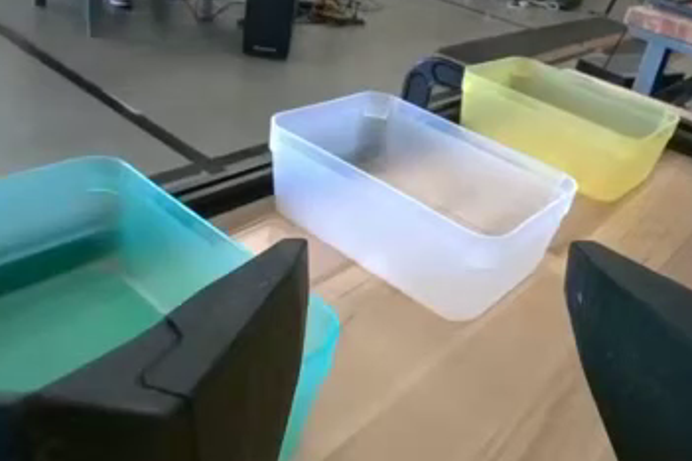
Someone facing the camera is told to glance toward the teal bin at (16, 270). With 12 o'clock straight ahead, should they glance nearer 9 o'clock or 3 o'clock?
Answer:
3 o'clock
Suppose the teal bin at (16, 270) gets nudged to the left in the picture; would it end up more centred?
Answer:
no
